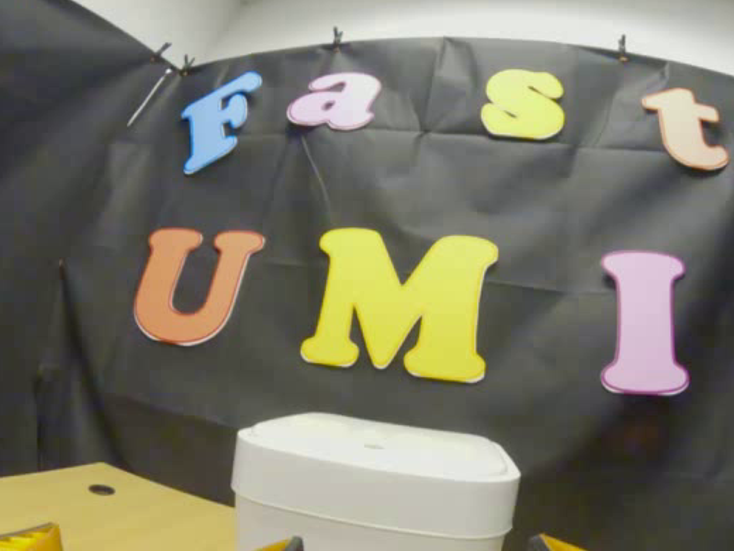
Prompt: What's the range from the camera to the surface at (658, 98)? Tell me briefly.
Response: About 83.4 centimeters.

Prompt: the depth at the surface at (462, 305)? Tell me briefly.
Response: 80.8 centimeters, roughly.

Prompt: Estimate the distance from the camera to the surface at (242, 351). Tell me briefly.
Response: 89.4 centimeters from the camera.

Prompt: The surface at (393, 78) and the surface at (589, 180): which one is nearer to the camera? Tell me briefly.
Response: Pretty sure it's the surface at (589, 180).

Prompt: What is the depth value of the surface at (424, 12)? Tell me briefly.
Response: Estimated at 124.2 centimeters.

